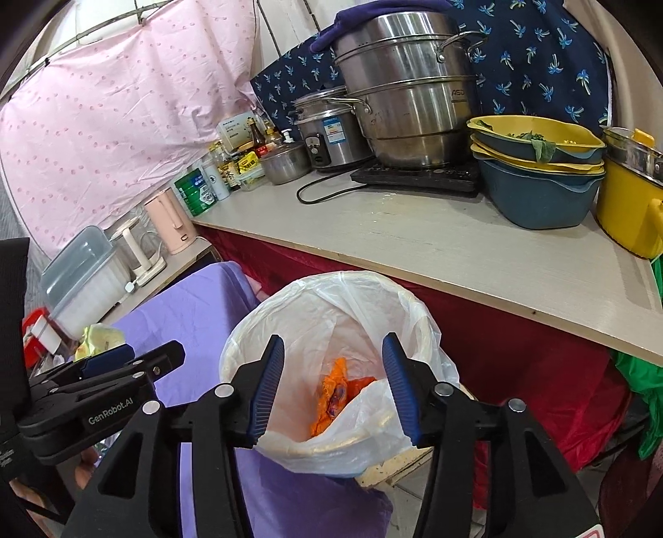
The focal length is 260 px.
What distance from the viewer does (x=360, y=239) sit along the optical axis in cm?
39.3

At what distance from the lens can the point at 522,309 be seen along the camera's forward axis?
21.2 cm

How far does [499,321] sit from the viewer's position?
0.278 metres

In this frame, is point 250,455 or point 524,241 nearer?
point 250,455

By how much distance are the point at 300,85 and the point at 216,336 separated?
1.019 meters

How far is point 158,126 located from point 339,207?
3.125 ft

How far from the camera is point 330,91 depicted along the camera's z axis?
0.579 meters

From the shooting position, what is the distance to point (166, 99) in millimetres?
743

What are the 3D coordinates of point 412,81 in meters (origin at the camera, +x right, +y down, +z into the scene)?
(0.130, -0.324, 0.317)

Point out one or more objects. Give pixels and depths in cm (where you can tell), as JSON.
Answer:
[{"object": "yellow pot", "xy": [630, 202]}, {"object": "orange plastic bag", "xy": [335, 392], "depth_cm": 41.2}, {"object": "white bag", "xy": [419, 314], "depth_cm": 26.3}]

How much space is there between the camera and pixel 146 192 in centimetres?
84.4

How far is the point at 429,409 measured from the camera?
7.2cm

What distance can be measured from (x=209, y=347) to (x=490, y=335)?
42.9 centimetres

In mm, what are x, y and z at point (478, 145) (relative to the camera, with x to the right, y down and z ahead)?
(211, -193, 292)

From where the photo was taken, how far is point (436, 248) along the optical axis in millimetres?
321

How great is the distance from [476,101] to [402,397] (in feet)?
1.713

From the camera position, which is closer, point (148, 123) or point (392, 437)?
point (392, 437)

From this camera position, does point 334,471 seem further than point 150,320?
No
